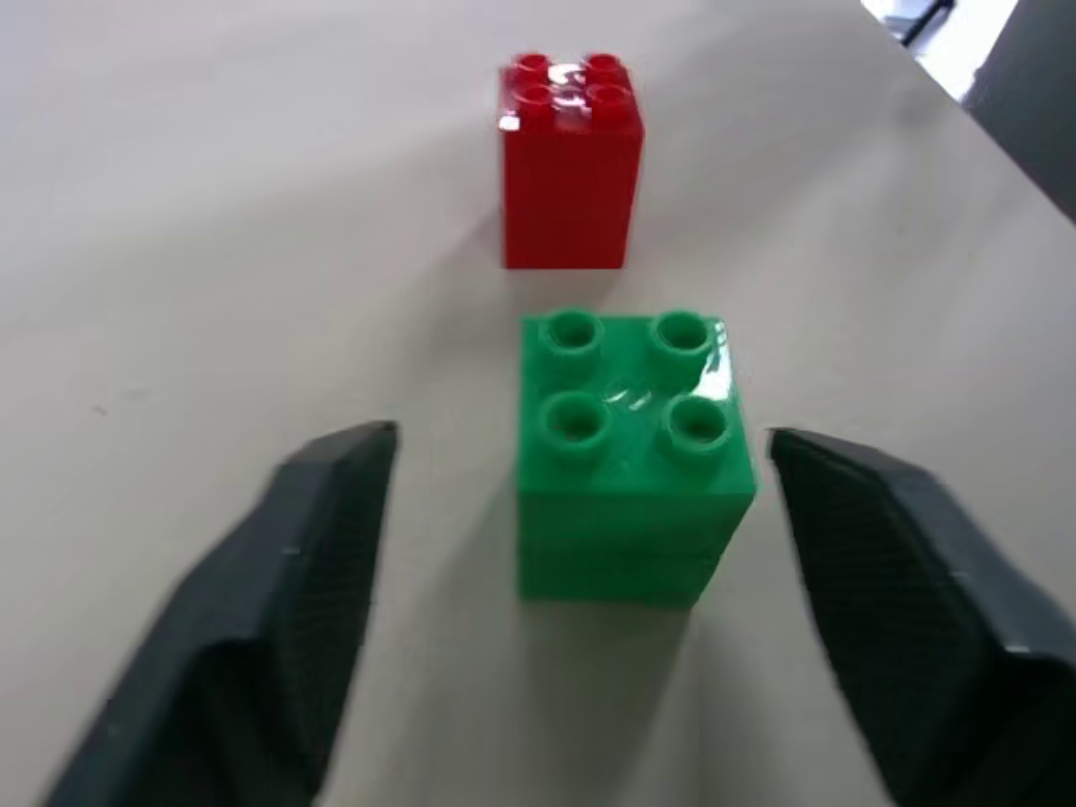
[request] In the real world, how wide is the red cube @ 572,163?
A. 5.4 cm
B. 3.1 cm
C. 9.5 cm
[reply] B. 3.1 cm
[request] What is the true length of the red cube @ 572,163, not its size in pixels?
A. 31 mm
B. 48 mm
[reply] B. 48 mm
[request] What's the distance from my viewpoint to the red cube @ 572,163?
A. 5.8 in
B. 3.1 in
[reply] A. 5.8 in
